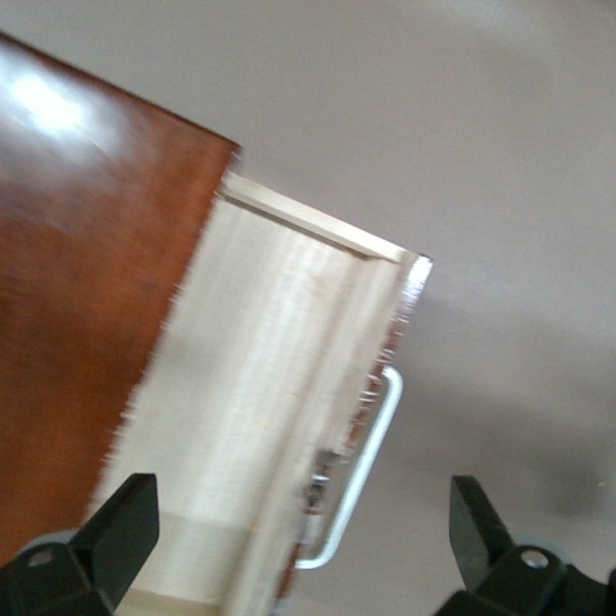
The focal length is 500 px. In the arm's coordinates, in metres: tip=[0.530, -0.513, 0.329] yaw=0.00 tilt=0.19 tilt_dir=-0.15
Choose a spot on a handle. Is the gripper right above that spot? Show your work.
Handle: pixel (384, 417)
Where the gripper would land: (268, 366)
Offset right in the picture ≈ 0.081 m
Offset up in the picture ≈ -0.038 m
Picture right, in the arm's axes = (cos(yaw), sin(yaw)) = (cos(0.00), sin(0.00)) = (1.000, 0.000)
Picture up, in the arm's axes = (-sin(yaw), cos(yaw)) = (0.000, 1.000)
Move = offset right * picture right + offset up * picture up = 0.081 * (1.000, 0.000) + (-0.038) * (0.000, 1.000) = (0.081, -0.038) m
Goal = tip + move = (0.530, -0.513) + (0.081, -0.038) = (0.611, -0.551) m
Distance to move = sqrt(0.081^2 + (-0.038)^2) = 0.089 m
Lined up (within 0.02 m)? 0.089 >= 0.02, so no
